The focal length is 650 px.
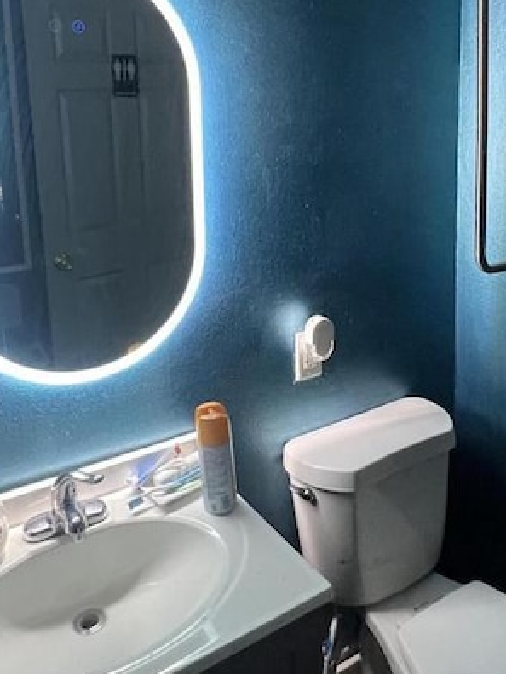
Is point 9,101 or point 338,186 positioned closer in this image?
point 9,101

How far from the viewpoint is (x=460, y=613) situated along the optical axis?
4.78 ft

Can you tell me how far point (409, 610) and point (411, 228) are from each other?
86 cm

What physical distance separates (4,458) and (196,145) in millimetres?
669

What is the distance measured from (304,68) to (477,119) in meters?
0.42

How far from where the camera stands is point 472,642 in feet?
4.55

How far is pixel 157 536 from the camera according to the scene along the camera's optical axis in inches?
50.1

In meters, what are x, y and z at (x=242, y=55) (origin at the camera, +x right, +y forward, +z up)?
(-0.02, 1.22, 0.57)

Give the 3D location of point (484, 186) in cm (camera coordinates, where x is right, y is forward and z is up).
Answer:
(52, 139, 34)

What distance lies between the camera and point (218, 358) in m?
1.39

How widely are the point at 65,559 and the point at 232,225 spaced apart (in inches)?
26.5

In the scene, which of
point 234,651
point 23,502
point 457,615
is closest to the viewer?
point 234,651

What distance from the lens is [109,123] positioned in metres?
1.15

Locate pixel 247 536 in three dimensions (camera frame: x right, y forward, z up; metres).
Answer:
(-0.01, 1.22, -0.34)

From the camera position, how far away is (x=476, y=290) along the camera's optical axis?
64.4 inches

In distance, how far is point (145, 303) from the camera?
1274 millimetres

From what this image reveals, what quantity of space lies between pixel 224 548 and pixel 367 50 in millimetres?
1055

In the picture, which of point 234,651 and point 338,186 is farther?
point 338,186

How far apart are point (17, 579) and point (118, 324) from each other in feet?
1.47

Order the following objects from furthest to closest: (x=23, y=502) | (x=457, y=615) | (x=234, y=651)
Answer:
1. (x=457, y=615)
2. (x=23, y=502)
3. (x=234, y=651)

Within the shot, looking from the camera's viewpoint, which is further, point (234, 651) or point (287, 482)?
point (287, 482)

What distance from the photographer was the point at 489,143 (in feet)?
4.89

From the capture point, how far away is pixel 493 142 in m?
1.48
